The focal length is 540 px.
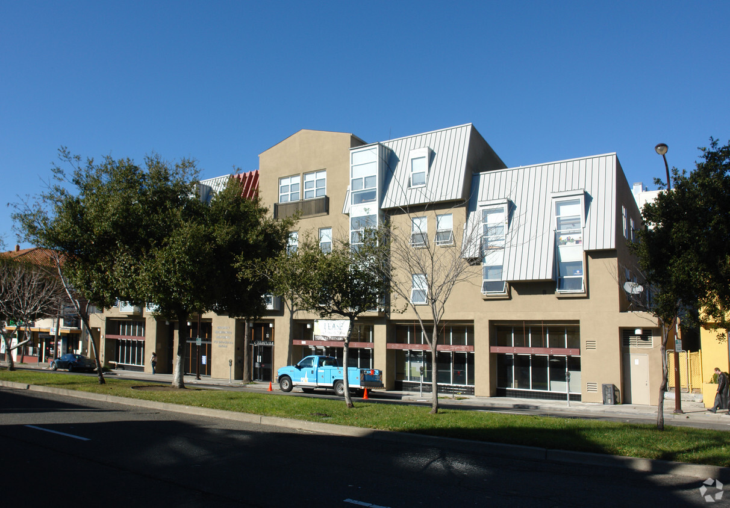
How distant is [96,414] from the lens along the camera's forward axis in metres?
14.1

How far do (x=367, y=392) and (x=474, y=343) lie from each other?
19.3 ft

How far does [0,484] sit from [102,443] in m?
2.87

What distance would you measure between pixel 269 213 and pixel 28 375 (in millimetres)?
15619

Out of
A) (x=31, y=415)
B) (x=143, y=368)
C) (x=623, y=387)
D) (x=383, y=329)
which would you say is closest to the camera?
(x=31, y=415)

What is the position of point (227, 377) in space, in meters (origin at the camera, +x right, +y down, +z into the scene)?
(-9.10, 8.18, 36.06)

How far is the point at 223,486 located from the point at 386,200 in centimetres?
2340

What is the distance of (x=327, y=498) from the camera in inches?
265

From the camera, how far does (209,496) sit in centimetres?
670

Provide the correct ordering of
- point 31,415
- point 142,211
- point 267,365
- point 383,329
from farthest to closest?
point 267,365 → point 383,329 → point 142,211 → point 31,415

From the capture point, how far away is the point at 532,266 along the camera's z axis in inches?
989

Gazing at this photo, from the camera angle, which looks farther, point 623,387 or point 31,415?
point 623,387

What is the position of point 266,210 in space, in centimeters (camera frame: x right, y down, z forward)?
(-387, -172, 2134)

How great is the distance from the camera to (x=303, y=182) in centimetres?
3375

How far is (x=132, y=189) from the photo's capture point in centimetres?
1866

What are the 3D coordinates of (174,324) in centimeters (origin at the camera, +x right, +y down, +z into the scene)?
(-1503, 555, 4297)

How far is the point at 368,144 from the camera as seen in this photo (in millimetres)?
30500

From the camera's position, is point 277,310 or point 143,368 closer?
point 277,310

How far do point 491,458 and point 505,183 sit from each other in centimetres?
1987

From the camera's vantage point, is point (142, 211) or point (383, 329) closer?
point (142, 211)

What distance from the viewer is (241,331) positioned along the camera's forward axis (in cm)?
3616

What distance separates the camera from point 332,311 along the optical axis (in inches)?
635

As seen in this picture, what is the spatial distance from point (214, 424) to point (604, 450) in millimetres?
8562
